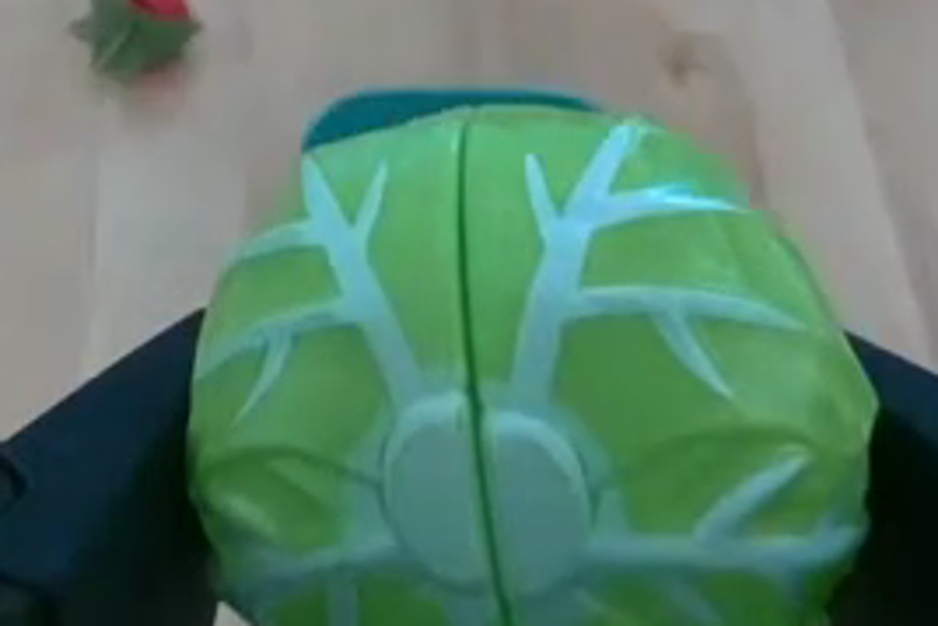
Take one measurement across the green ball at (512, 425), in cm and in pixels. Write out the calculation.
True size ≈ 4.9 cm
Opposite edges: (189, 397), (869, 457)
Size in the image = √((869 - 189)² + (457 - 397)²) = 683 px
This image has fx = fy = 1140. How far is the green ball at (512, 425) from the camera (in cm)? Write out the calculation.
Distance = focal length · true size / size in the image = 1140 · 4.9 / 683 = 8.2 cm
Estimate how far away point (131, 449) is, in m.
0.077
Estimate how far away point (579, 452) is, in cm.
7.6
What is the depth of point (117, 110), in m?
0.377
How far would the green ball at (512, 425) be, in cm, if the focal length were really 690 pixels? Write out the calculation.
Distance = focal length · true size / size in the image = 690 · 4.9 / 683 = 5.0 cm
